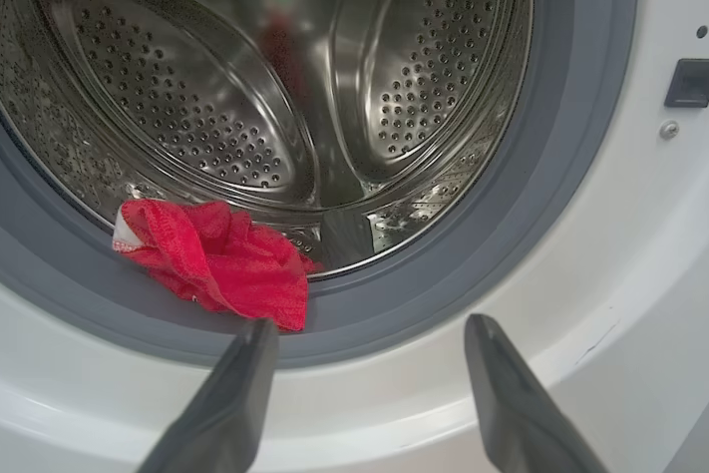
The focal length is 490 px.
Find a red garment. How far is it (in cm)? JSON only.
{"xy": [220, 259], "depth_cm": 29.0}
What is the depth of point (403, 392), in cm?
32.9
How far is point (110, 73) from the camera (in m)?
0.54
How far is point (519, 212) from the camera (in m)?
0.26
